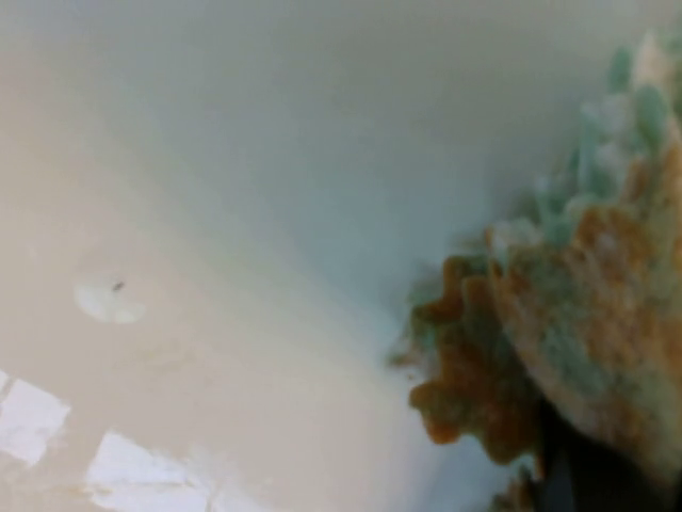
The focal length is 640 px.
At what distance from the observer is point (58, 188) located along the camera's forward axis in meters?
0.12

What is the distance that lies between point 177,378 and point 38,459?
3.9cm

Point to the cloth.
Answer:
(580, 309)

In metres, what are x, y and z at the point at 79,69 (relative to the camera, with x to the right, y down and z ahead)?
(-0.045, -0.035, 0.116)

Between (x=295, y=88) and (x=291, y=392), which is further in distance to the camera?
(x=291, y=392)

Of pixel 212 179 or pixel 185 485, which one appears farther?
pixel 185 485

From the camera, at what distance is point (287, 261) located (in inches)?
5.17

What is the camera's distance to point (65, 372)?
139 millimetres

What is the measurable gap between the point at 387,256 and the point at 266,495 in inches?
2.59

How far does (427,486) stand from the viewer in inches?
6.08

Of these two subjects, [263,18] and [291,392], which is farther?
[291,392]

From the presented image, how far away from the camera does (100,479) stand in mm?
150

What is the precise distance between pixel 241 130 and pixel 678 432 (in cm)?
8.8

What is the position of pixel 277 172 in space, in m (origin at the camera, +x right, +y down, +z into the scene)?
(-0.011, -0.018, 0.124)

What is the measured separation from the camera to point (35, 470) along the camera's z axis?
148mm

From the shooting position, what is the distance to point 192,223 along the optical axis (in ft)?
0.42

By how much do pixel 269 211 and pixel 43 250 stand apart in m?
0.04

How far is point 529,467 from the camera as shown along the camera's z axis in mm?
120
